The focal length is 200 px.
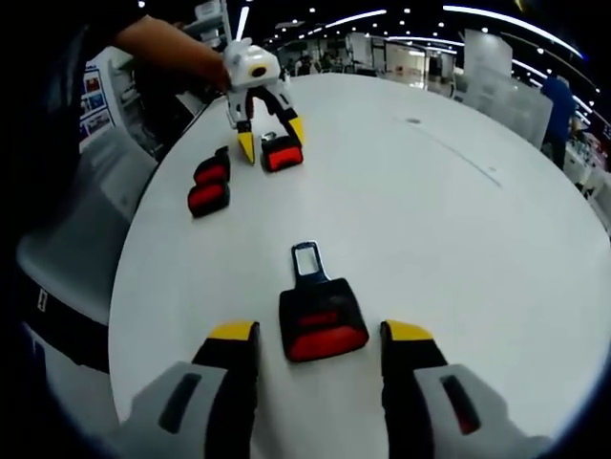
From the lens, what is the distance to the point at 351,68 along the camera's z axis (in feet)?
13.172

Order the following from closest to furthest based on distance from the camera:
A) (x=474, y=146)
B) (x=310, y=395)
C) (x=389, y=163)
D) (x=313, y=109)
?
(x=310, y=395) < (x=389, y=163) < (x=474, y=146) < (x=313, y=109)

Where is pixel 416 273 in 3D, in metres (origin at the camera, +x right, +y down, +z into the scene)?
(0.084, 0.030, 0.145)

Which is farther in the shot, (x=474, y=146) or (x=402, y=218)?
(x=474, y=146)

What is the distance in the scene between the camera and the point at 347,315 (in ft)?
0.332

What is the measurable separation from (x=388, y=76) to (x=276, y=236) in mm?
6208

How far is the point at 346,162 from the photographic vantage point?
25.8 centimetres

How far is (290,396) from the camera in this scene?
99mm

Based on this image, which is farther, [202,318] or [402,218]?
[402,218]

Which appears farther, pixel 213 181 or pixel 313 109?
pixel 313 109

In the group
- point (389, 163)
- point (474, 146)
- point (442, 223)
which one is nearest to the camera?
point (442, 223)

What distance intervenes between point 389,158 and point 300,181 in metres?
0.134

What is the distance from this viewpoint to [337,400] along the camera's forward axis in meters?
0.095

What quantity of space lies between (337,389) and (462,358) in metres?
0.093

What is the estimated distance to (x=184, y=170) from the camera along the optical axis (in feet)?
1.062

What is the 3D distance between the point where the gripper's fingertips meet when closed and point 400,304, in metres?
0.062

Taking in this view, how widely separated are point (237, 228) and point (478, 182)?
0.329 m

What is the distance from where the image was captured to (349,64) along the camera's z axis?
393.8cm

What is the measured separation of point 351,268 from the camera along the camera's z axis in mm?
156

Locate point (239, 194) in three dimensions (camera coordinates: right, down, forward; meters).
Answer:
(-0.092, -0.051, 0.238)

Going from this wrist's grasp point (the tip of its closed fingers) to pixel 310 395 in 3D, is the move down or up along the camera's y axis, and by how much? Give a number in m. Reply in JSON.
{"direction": "down", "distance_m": 0.040}

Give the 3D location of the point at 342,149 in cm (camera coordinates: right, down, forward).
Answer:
(4.5, -12.9, 28.3)

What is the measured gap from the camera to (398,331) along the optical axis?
8.9 centimetres

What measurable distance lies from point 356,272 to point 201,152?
40.9 cm

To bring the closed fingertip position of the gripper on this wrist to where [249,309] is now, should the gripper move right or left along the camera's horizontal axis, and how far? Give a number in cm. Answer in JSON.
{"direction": "left", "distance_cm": 5.2}

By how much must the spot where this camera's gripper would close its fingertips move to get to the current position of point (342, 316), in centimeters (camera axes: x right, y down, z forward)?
(1.2, -1.9, -2.4)

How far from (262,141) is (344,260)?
0.959ft
